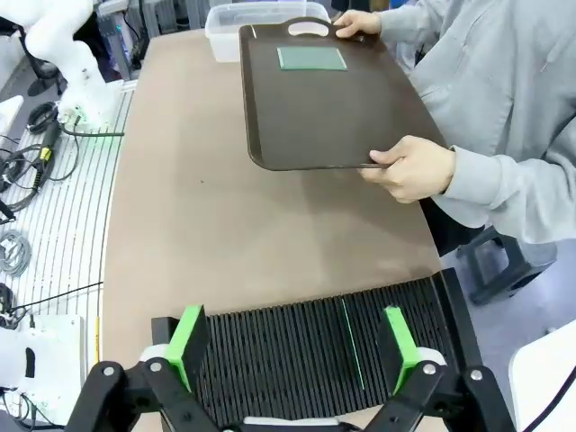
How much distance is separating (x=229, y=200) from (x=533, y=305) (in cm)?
165.6

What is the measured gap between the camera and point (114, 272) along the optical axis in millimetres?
504

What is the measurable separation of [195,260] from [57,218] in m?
0.495

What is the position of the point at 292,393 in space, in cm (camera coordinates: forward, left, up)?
(40.7, -0.8, -23.7)

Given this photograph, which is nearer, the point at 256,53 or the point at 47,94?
the point at 256,53

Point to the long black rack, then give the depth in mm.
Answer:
(270,355), 432 mm

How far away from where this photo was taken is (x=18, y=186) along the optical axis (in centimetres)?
74.1

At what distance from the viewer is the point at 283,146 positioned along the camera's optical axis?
426 millimetres

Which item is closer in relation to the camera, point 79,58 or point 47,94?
point 79,58

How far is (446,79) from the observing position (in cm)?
47.3

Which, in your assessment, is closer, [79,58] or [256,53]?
[256,53]

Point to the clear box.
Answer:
[261, 14]

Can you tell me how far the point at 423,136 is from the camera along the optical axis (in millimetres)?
450

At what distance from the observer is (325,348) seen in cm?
44.0

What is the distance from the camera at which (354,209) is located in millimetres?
573

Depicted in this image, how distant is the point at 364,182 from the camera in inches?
23.73

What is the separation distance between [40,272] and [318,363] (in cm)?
69.2

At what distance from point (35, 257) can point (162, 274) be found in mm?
459

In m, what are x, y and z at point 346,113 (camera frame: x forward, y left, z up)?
(0.467, -0.091, 0.167)
